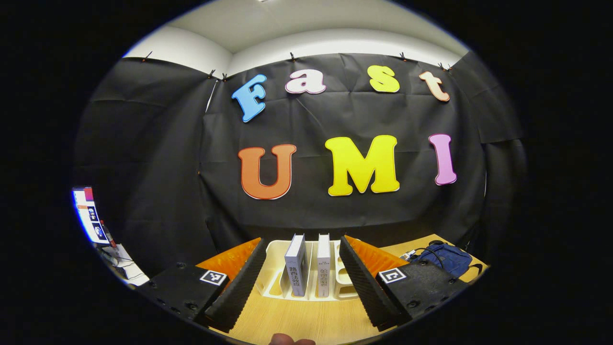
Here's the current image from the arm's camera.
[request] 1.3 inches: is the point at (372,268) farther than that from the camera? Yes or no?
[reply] Yes.
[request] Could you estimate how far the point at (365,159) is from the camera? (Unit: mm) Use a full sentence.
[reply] The distance between the lens and the point at (365,159) is 598 millimetres.
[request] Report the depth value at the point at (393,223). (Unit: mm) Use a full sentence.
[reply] Measured from the camera, the point at (393,223) is 584 millimetres away.
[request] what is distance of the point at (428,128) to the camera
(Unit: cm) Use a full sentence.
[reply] From the lens, the point at (428,128) is about 51.3 centimetres away.
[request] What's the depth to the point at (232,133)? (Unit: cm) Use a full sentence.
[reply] The camera is separated from the point at (232,133) by 70.9 centimetres.
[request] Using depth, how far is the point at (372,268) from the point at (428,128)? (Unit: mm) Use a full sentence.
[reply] The distance separating the point at (372,268) and the point at (428,128) is roughly 766 millimetres.
